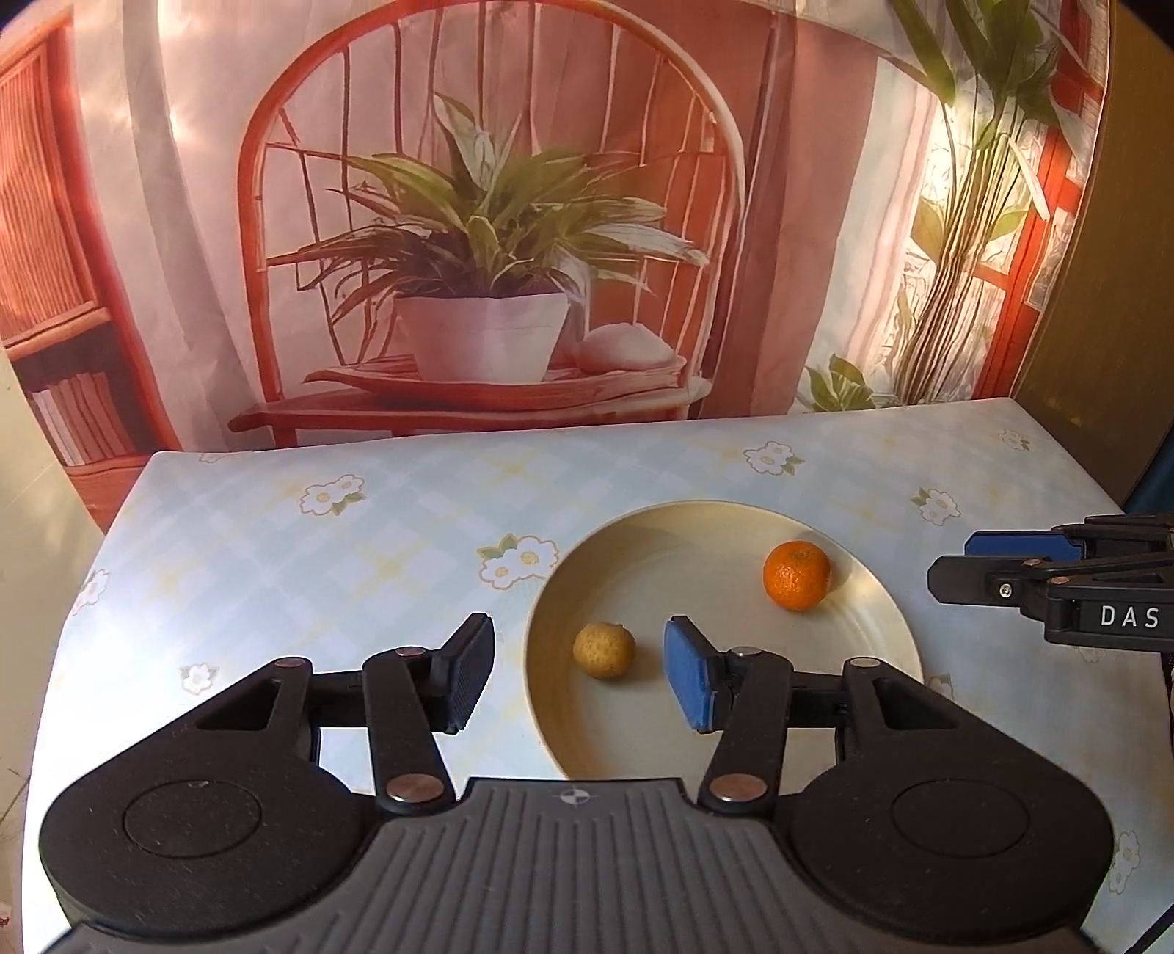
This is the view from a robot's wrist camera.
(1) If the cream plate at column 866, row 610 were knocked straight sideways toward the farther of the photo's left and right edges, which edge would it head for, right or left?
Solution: Left
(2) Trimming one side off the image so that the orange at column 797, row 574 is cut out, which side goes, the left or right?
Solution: Right
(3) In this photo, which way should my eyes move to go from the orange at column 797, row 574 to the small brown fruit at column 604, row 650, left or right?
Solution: Left
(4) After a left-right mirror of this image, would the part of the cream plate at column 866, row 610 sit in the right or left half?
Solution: Left
